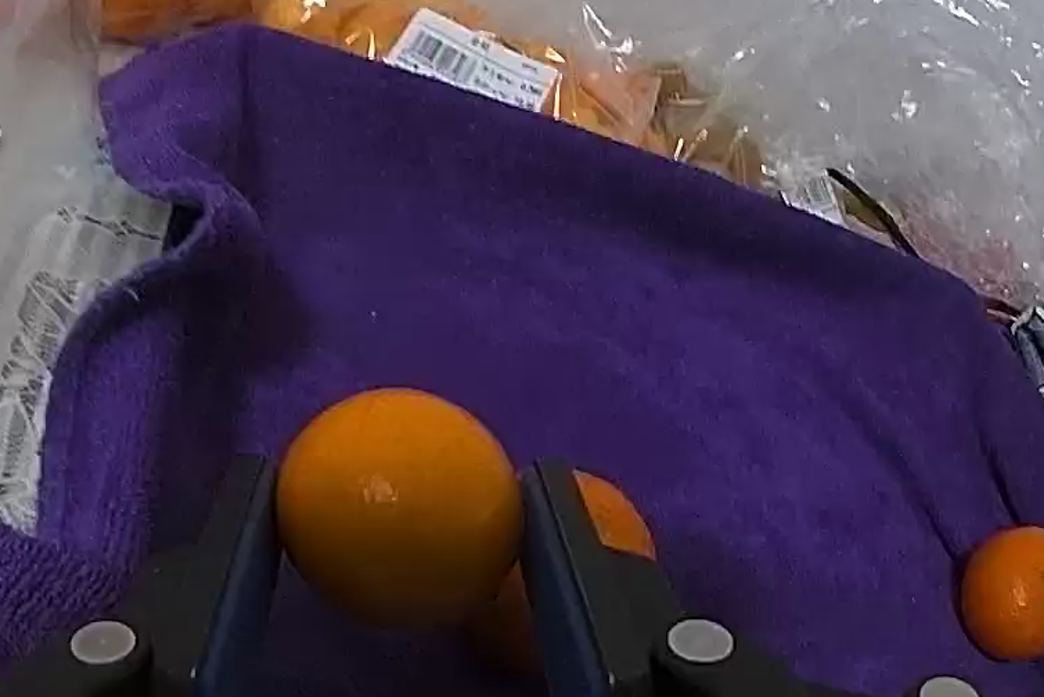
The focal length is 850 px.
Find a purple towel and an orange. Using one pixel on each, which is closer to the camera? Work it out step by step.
Purple towel: at (814, 419), depth ≈ 25.4 cm
Orange: at (392, 493), depth ≈ 10.4 cm
Compare the depths: 10.4 < 25.4
Closer: orange
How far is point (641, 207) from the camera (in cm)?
27.9
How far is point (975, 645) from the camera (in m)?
0.195
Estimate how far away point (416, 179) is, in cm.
25.1
